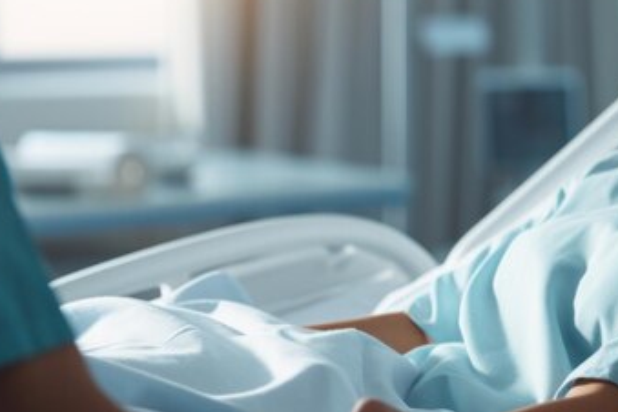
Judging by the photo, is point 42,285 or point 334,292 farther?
point 334,292

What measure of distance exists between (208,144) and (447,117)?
3.04 ft

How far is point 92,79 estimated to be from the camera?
5.11 m

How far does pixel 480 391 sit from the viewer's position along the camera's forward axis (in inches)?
62.5

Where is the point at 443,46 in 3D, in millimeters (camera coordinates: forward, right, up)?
(4953, 438, 518)

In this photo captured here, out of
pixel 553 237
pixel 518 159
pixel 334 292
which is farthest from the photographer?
pixel 518 159

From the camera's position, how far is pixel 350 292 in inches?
85.7

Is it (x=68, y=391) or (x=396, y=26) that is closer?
(x=68, y=391)

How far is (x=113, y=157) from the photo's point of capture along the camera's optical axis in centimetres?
332

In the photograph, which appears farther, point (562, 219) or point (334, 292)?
point (334, 292)

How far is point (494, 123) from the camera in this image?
4.71 metres

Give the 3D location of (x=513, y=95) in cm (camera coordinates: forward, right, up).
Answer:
(471, 63, 34)

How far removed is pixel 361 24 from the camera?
17.3 ft

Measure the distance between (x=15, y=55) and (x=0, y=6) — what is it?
17cm

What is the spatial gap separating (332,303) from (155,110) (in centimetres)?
308

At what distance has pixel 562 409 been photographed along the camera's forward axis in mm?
1381

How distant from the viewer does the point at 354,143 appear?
17.4ft

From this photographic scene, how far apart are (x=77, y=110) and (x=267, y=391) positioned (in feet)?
12.3

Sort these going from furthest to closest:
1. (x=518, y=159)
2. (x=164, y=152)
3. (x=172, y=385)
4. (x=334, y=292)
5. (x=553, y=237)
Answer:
1. (x=518, y=159)
2. (x=164, y=152)
3. (x=334, y=292)
4. (x=553, y=237)
5. (x=172, y=385)

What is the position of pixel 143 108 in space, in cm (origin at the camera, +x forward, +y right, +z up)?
(510, -55, 33)

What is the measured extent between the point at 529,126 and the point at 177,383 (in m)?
3.52

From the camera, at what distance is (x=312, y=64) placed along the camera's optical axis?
17.2 ft

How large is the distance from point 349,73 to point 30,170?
2.06 meters
